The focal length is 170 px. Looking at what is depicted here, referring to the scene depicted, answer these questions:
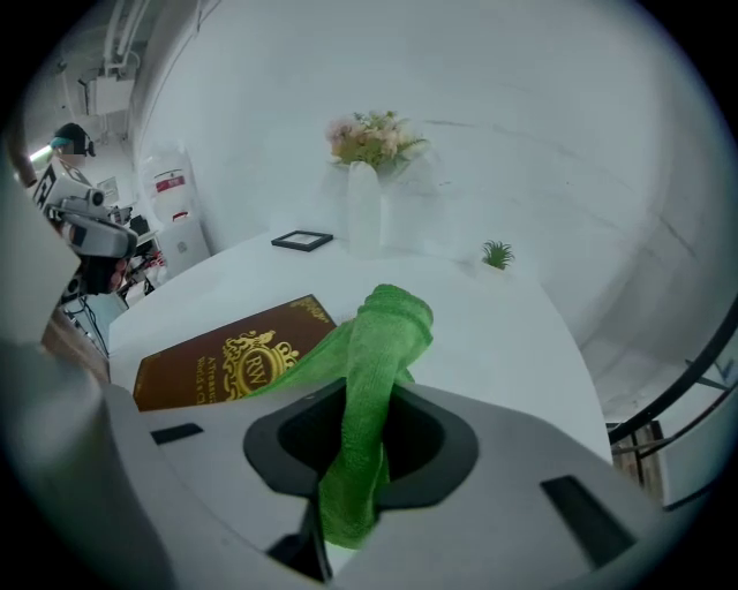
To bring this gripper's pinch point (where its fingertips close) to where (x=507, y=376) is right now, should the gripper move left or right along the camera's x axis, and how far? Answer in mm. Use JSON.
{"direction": "right", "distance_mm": 177}

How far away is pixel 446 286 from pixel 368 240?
0.193 metres

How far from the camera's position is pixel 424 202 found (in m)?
0.371

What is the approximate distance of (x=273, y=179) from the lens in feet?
1.599

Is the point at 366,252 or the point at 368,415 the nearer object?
the point at 368,415

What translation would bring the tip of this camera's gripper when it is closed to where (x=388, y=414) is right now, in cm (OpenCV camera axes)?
(1.7, 0.9, -2.9)

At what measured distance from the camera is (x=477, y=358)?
0.191m

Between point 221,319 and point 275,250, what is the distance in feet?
0.901

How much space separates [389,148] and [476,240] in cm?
28.0

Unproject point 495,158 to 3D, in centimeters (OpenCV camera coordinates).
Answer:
(26.3, -27.9, 25.8)

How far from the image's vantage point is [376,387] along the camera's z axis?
7.6 cm

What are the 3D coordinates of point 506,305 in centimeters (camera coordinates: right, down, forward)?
(25.7, 2.4, 27.3)

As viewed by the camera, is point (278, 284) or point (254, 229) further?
point (254, 229)

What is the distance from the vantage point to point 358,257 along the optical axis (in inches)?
15.93

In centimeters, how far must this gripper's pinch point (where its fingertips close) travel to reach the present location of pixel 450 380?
12.5

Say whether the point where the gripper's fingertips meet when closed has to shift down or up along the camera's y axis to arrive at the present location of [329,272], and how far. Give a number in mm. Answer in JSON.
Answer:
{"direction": "up", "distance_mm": 95}

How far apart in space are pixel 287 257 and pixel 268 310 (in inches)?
10.79

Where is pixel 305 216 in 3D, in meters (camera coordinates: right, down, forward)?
(-0.205, -0.250, 0.521)

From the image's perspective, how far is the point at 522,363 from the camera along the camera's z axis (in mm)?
177

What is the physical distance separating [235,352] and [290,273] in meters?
0.245

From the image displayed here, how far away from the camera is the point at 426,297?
29.2cm

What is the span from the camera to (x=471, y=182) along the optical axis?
307 millimetres

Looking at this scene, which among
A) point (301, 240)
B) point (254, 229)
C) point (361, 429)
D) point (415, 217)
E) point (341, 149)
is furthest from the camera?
point (254, 229)

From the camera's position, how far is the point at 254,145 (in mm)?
439

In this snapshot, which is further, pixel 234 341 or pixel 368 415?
pixel 234 341

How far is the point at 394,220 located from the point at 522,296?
0.346 metres

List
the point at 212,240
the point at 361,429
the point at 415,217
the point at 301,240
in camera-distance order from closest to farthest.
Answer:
the point at 361,429
the point at 415,217
the point at 301,240
the point at 212,240
